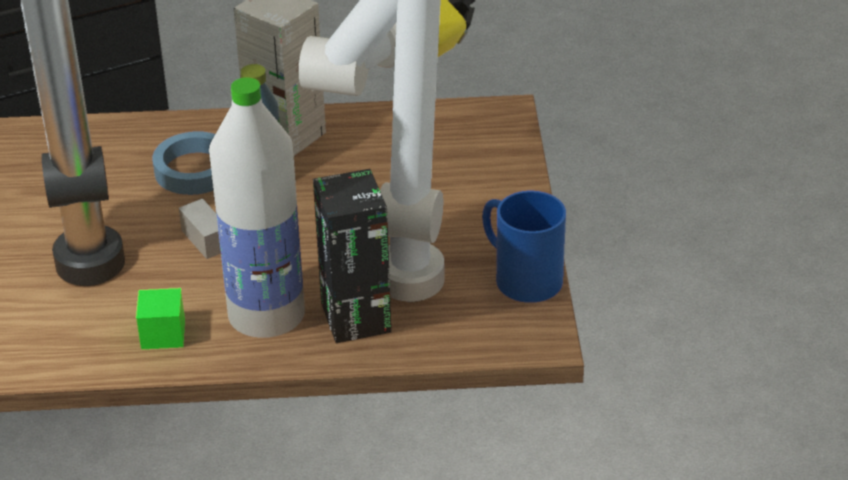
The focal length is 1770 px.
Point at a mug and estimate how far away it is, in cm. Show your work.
Location: (528, 244)
Edges: (524, 191), (524, 301)
Apparent size = 301 - 191 = 110 px
True size ≈ 12.6 cm
Depth = focal length · true size / apparent size = 1770 · 12.6 / 110 = 202.7 cm
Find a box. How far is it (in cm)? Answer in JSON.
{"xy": [278, 53], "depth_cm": 216.0}
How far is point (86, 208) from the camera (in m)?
2.02
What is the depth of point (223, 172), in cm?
185.9
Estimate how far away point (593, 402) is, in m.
3.13
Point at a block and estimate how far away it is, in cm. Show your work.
Location: (160, 318)
Edges: (159, 289), (162, 348)
Apparent size = √((162 - 159)² + (348 - 289)²) = 59 px
True size ≈ 6.6 cm
Depth = focal length · true size / apparent size = 1770 · 6.6 / 59 = 198.0 cm
